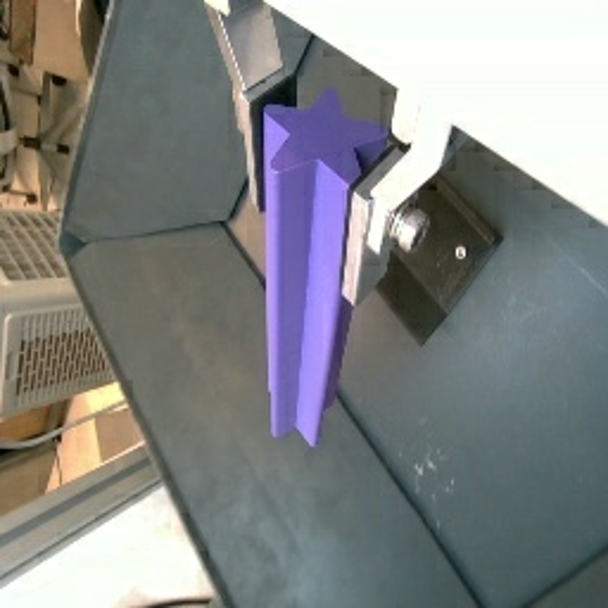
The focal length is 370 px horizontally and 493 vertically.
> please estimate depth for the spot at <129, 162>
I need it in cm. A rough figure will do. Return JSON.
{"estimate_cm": 50}
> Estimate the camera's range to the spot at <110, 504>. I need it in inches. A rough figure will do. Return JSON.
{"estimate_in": 17}
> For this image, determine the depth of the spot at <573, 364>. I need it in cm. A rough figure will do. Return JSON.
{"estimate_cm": 33}
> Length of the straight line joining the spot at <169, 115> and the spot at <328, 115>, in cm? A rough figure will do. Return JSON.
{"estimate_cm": 41}
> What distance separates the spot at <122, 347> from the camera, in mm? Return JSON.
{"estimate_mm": 490}
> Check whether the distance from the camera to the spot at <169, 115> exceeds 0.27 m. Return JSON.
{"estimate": true}
